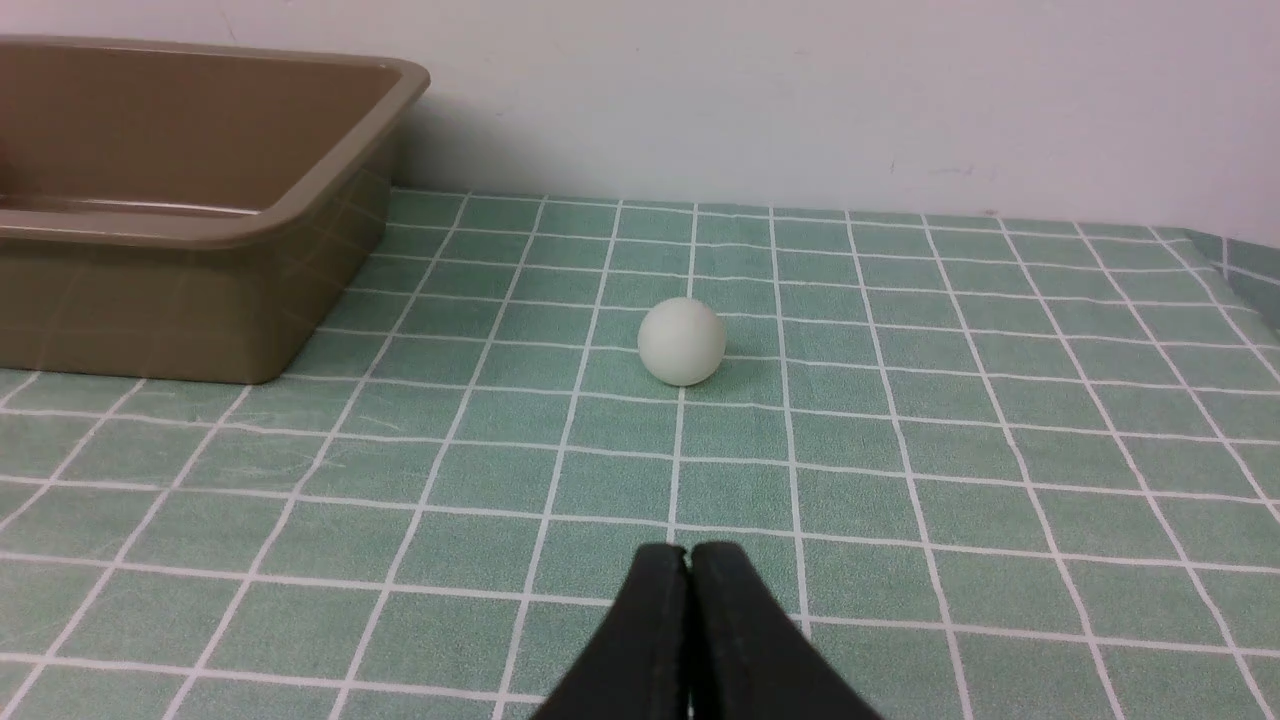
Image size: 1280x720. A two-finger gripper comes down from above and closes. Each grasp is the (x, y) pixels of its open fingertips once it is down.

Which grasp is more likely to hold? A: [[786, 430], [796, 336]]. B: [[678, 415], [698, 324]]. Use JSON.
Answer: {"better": "B", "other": "misses"}

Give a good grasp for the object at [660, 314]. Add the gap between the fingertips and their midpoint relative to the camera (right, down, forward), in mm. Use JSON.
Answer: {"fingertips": [[623, 369], [733, 354]], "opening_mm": 54, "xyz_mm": [9, -7, 422]}

